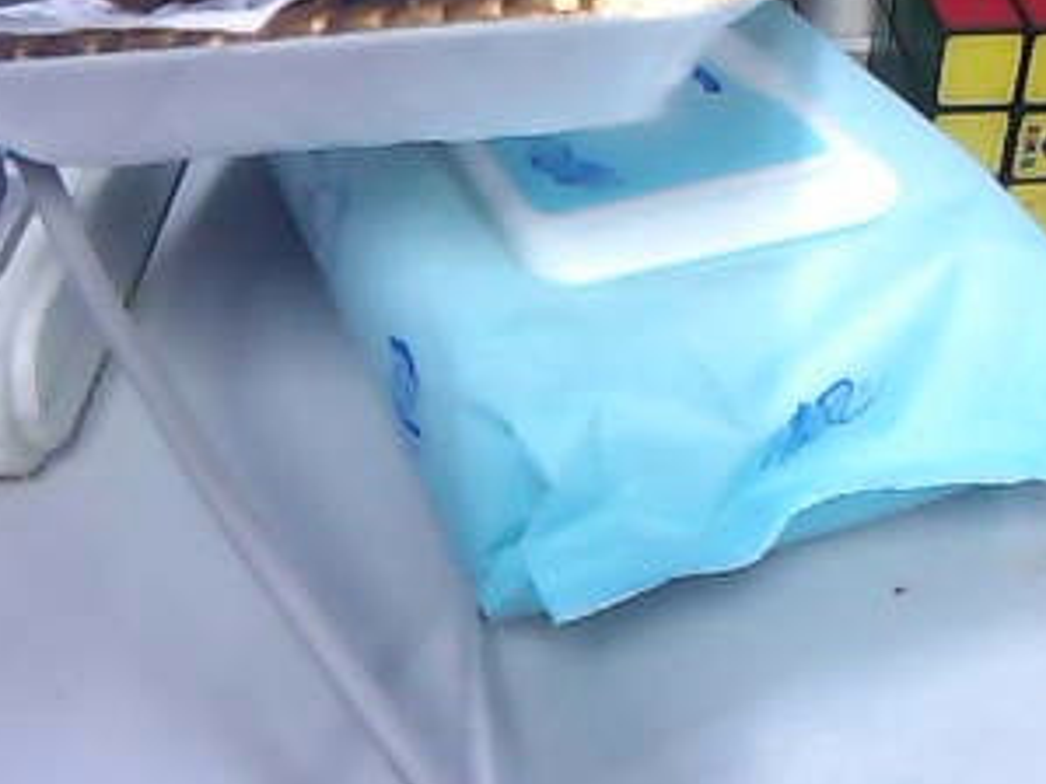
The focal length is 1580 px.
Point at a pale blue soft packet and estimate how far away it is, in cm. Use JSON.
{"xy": [624, 435], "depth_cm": 23.7}
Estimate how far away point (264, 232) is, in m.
0.35
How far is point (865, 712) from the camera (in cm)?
25.2
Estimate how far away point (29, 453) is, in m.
0.28
